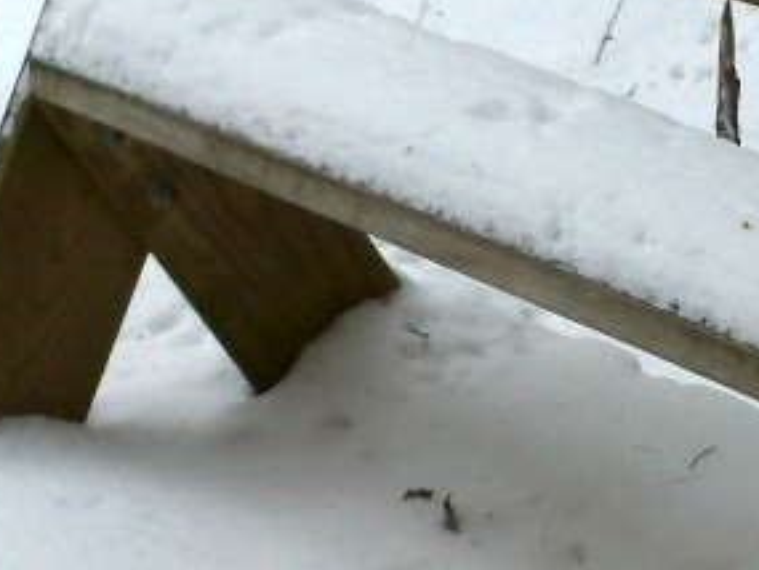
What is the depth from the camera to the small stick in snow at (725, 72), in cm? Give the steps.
Edges: (727, 0), (727, 141)
Physical span across the view ≈ 24.7 cm
Apparent span = 141 - 0 = 141 px
Focal length ≈ 2140 px
Depth = focal length * physical span / apparent span = 2140 * 24.7 / 141 = 374.9 cm
